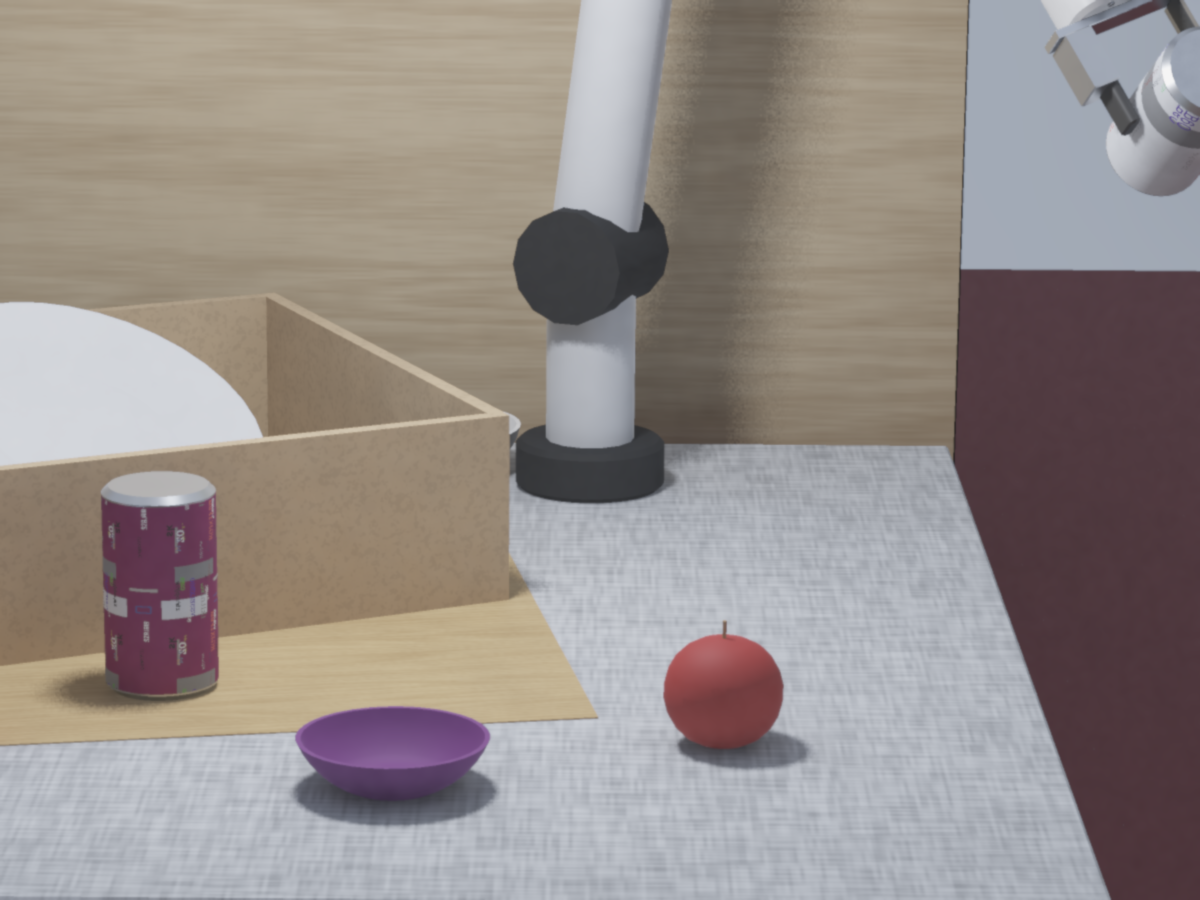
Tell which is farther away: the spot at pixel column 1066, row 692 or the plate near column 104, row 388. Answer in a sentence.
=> The spot at pixel column 1066, row 692 is deeper.
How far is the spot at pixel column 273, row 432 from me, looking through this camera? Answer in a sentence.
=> The depth is 2.76 m.
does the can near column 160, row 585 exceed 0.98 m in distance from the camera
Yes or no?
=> Yes
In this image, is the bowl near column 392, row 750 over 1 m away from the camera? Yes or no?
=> Yes
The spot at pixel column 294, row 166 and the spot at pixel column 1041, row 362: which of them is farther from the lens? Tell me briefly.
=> The spot at pixel column 1041, row 362.
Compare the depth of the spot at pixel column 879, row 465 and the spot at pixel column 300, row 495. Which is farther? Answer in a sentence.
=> It would be the spot at pixel column 879, row 465.
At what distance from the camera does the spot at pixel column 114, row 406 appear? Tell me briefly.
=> Estimated at 2.52 m.
